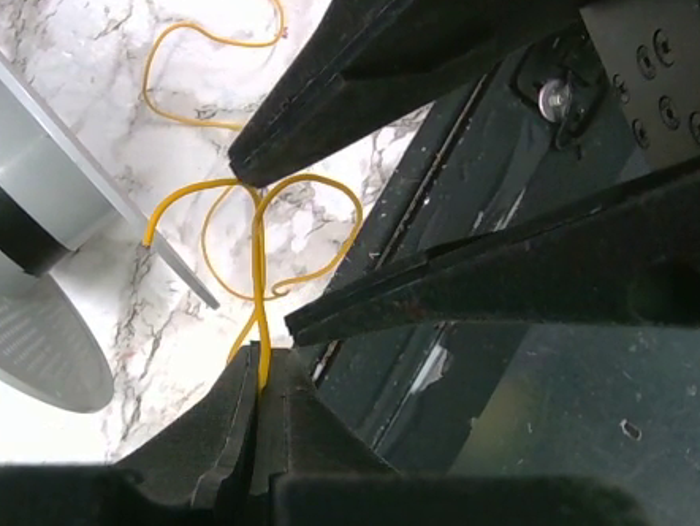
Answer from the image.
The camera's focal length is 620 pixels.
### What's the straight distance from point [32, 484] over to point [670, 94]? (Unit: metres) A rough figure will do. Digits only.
0.11

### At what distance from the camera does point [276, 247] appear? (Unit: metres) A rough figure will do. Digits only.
0.40

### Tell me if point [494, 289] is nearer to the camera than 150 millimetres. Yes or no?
yes

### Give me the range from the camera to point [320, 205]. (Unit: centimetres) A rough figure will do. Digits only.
40

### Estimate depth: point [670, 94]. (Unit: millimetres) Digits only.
110

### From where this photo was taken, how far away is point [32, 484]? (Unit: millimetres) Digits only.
32

